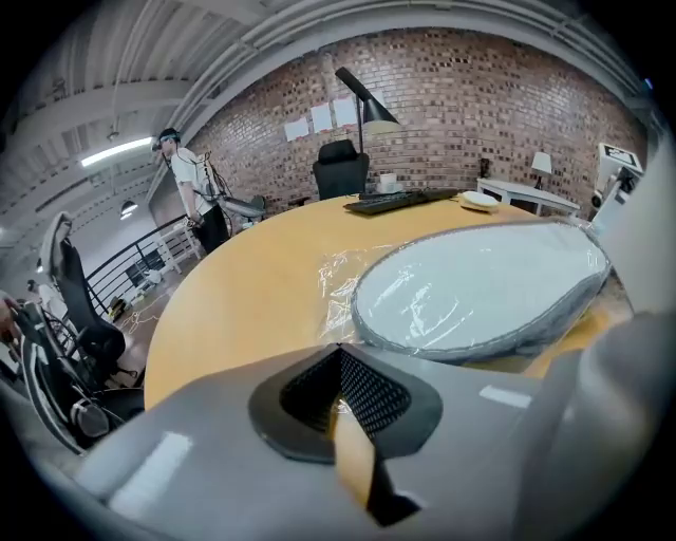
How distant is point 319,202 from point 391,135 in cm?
126.2

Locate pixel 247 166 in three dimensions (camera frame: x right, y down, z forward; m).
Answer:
(-1.303, -1.507, 1.929)

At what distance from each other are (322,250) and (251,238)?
28.5 centimetres

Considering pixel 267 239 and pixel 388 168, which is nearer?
pixel 267 239

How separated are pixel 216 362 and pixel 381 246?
258 mm

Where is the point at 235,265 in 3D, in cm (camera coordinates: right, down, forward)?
(-20.7, -0.7, 29.4)

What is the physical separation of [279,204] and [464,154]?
2.29 meters

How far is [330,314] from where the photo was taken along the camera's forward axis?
15.2cm

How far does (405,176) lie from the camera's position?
1421 millimetres

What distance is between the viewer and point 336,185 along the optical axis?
1332 millimetres

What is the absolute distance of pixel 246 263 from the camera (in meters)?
0.29

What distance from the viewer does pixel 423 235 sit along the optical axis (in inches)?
10.19

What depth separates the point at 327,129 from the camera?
137.7cm

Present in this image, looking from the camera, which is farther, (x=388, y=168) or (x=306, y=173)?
(x=306, y=173)

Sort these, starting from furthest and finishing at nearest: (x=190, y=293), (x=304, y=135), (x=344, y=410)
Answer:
1. (x=304, y=135)
2. (x=190, y=293)
3. (x=344, y=410)

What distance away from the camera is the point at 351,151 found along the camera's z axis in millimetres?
1147

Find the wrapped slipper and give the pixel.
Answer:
(475, 291)

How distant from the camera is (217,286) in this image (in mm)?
236
